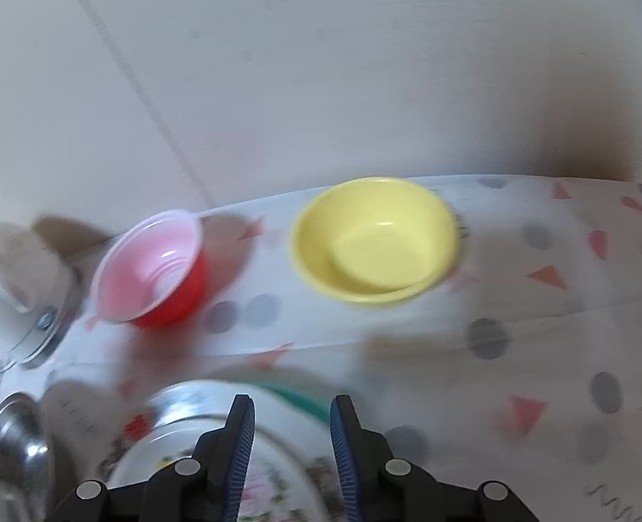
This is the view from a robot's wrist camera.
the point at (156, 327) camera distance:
245 millimetres
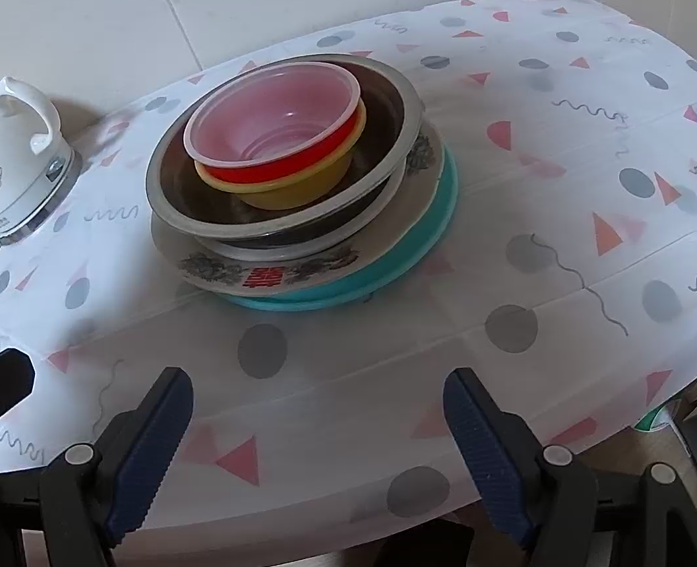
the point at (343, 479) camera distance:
177 millimetres
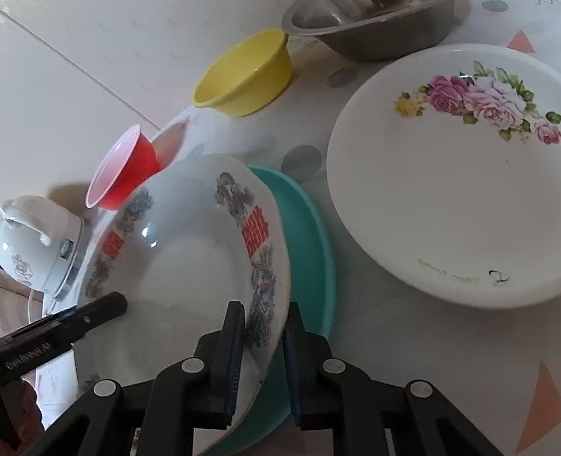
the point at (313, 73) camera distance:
235 millimetres
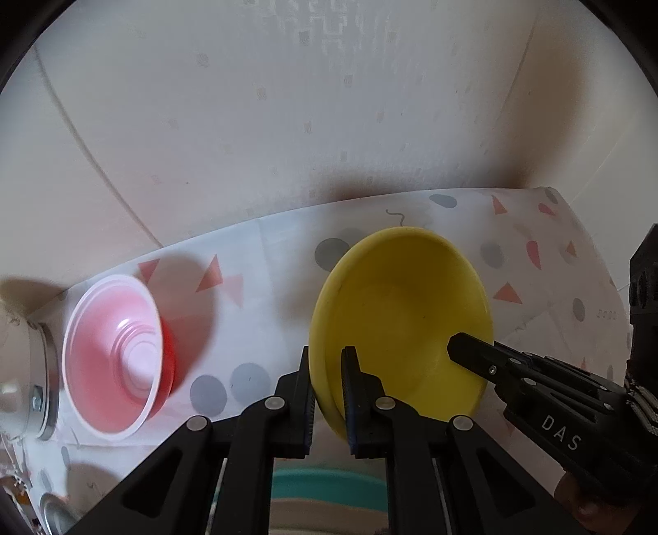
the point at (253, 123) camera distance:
135 millimetres
